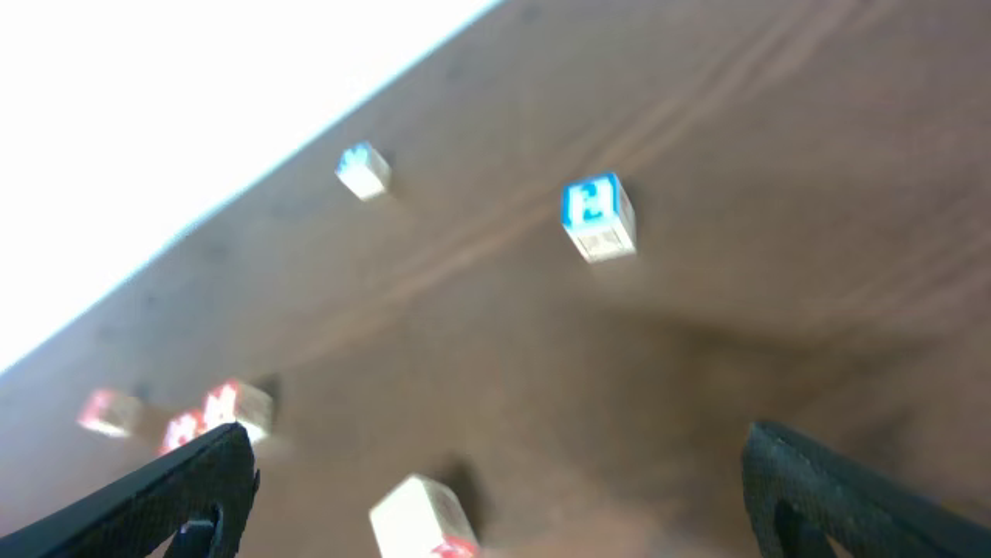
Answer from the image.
In the photo, compared with the block at column 596, row 208, is the red-faced cube at column 239, row 403 down or up?
A. up
B. down
B

With the gripper held fixed, is a leftward move what the red-faced cube at column 239, row 403 needs to line up with it?
A. Yes
B. No
B

Left or right: which lateral move takes the gripper away from the block at column 596, row 208?
A. right
B. left
B

